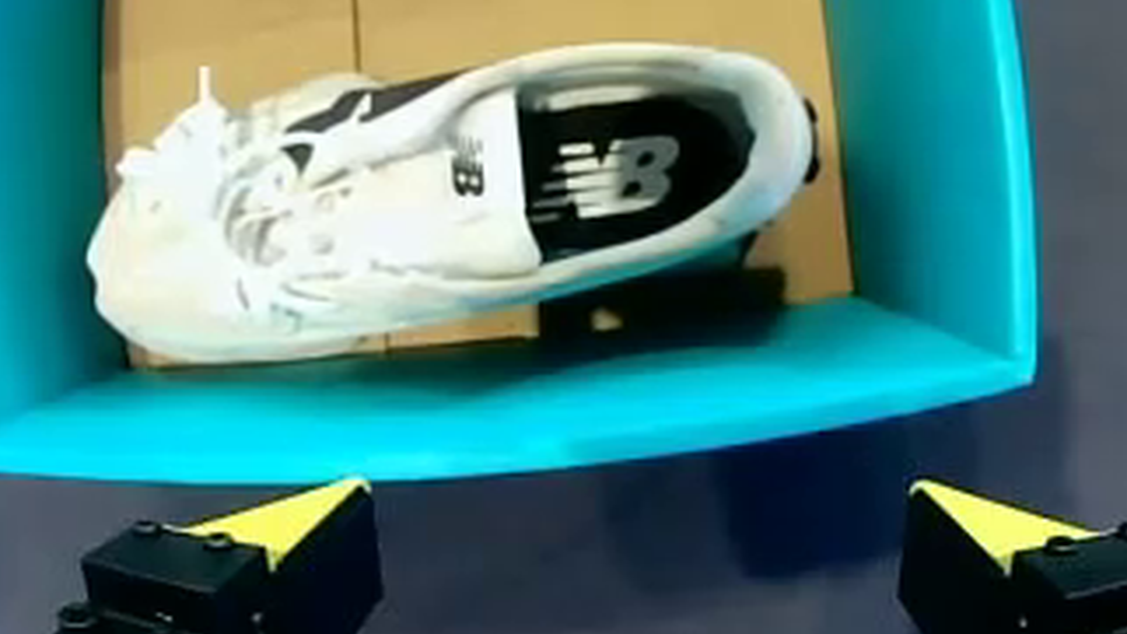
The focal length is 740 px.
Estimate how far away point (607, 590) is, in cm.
32.7
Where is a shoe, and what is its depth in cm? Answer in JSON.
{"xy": [309, 225], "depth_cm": 21.8}
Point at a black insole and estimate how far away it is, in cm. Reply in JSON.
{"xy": [621, 169], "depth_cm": 26.7}
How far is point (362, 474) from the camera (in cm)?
17.6
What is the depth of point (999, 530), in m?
0.086
